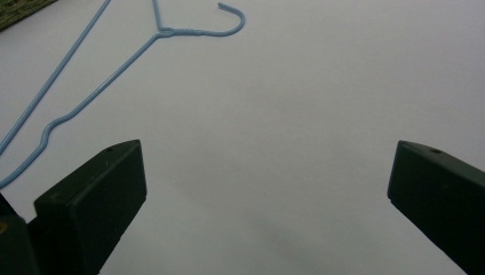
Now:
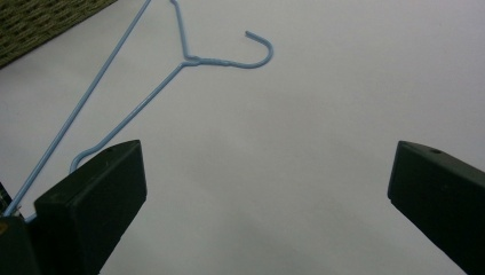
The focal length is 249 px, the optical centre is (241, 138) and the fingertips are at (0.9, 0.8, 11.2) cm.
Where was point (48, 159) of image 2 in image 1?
[19, 130]
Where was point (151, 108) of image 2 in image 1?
[124, 78]
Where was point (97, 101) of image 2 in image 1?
[70, 74]
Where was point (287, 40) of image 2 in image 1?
[260, 9]
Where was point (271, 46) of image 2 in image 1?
[243, 15]
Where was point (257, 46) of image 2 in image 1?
[230, 16]
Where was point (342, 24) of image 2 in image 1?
out of view
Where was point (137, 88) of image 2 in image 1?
[110, 61]
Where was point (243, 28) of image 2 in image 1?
[216, 1]
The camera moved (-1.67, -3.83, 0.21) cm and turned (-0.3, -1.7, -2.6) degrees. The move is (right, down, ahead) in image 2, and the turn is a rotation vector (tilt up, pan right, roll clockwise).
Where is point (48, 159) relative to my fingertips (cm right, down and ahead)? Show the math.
Same point in image 1: (19, 130)
Lens distortion: small
Without the rotation = (19, 130) rotated by (0.3, 1.7, 2.6) degrees = (32, 119)
Disparity in y = 119 - 159 = -40 px
Pixels from centre = 119 - 138 = -19 px
Depth = (focal length * move down - pixels from centre * move ahead) / disparity = (249 * (-3.83) - (-19) * 0.21) / (-40) = (-953.67 - (-3.99)) / (-40) = -949.68 / (-40) = 23.7 cm
Right of the camera ≈ -18.5 cm
Down from the camera ≈ 2.1 cm
Offset = (right, down, depth) - fingertips = (-18.5, 2.1, 23.7) - (0.9, 0.8, 11.2) = (-19.4, 1.3, 12.5) cm
Would closing now pinch that exact spot? no
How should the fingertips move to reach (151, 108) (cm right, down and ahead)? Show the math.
Same point in image 1: (124, 78)
Lens distortion: small
Without the rotation = (124, 78) rotated by (0.3, 1.7, 2.6) degrees = (136, 72)
Disparity in y = 72 - 108 = -36 px
Pixels from centre = 72 - 138 = -66 px
Depth = (focal length * move down - pixels from centre * move ahead) / disparity = (249 * (-3.83) - (-66) * 0.21) / (-36) = (-953.67 - (-13.86)) / (-36) = -939.81 / (-36) = 26.1 cm
Right of the camera = (x - centre x) * depth / focal length = (151 - 241) * 26.1 / 249 = -9.4 cm
Down from the camera = (y - centre y) * depth / focal length = (108 - 138) * 26.1 / 249 = -3.1 cm
Offset = (right, down, depth) - fingertips = (-9.4, -3.1, 26.1) - (0.9, 0.8, 11.2) = (-10.3, -3.9, 14.9) cm
Would closing now pinch that exact spot? no
